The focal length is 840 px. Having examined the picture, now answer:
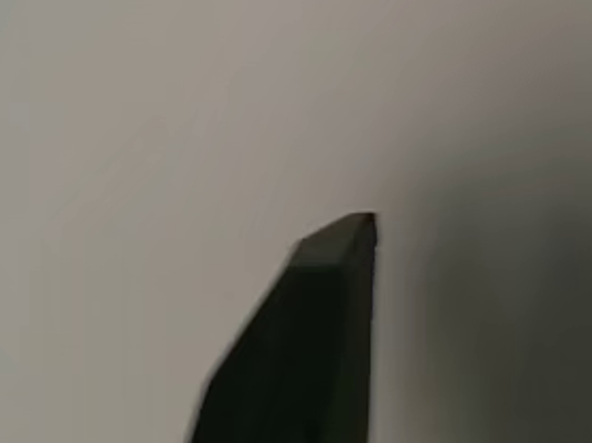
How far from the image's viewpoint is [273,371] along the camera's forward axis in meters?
0.089

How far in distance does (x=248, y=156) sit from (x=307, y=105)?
0.019 meters

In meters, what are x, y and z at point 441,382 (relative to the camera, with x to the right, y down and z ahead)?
(0.031, 0.034, 0.177)

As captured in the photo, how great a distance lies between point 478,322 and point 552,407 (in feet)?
0.076

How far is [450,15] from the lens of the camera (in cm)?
18.1

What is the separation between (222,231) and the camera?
20.4cm

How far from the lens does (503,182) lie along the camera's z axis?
0.173 metres

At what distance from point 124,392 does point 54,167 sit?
0.062 metres

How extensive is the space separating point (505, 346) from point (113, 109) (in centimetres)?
11.6

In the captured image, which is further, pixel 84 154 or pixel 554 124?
pixel 84 154

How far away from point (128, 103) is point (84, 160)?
19 mm

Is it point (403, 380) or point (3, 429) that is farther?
point (3, 429)

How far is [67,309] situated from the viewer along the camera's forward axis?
225 mm

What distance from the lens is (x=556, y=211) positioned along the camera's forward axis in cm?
16.7

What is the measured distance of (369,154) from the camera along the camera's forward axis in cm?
18.8

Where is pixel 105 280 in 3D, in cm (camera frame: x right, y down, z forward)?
(-4.6, 1.4, 22.0)

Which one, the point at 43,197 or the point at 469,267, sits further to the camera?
the point at 43,197

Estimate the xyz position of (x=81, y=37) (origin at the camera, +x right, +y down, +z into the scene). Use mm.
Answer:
(-54, -48, 228)

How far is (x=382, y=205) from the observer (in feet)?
0.610

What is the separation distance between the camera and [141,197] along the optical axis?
0.710 feet
